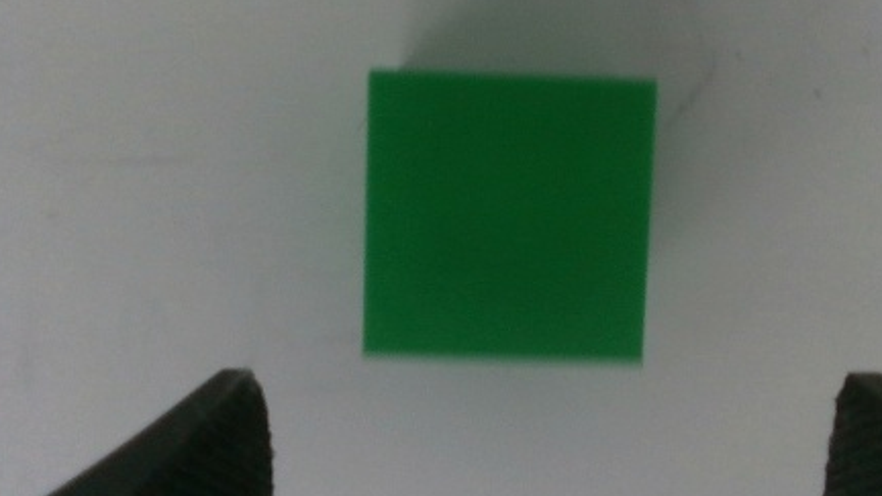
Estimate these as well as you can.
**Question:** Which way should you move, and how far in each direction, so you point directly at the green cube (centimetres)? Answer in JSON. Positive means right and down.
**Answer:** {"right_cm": -0.5, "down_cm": -1.5}

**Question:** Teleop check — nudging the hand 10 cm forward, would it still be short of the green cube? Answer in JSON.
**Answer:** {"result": false}

